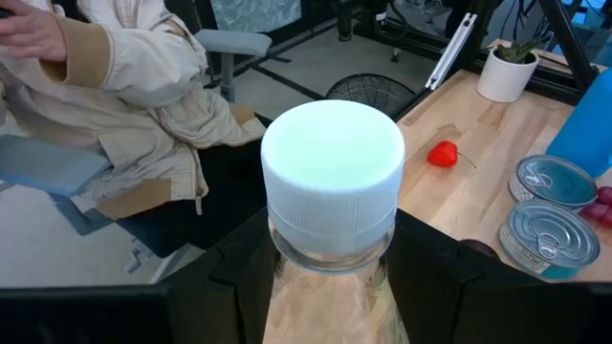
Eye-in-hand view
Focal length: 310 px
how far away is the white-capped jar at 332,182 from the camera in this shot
5.7cm.
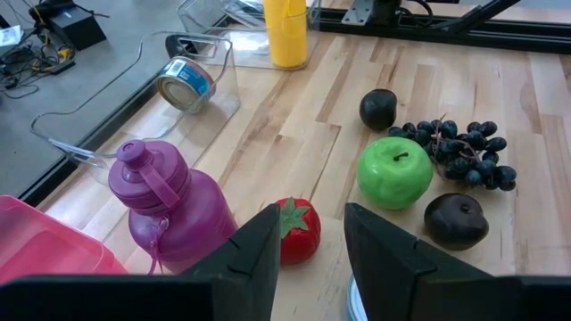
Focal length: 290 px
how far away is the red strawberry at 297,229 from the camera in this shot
27.4cm.
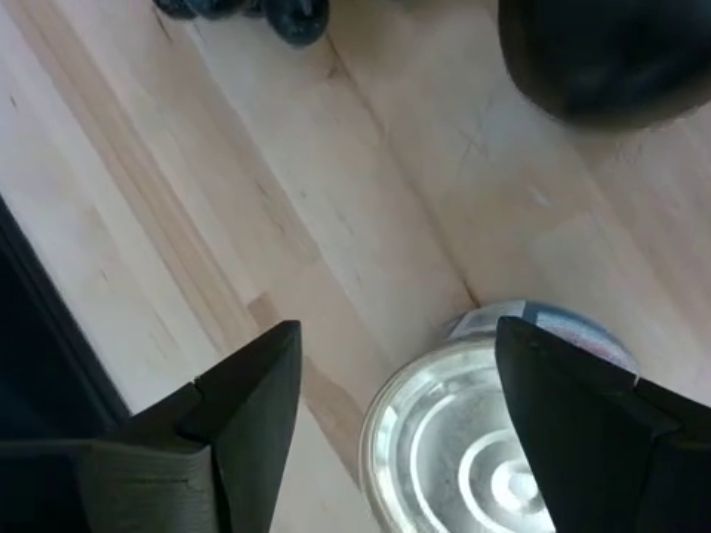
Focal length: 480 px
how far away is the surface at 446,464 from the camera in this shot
12.8cm.
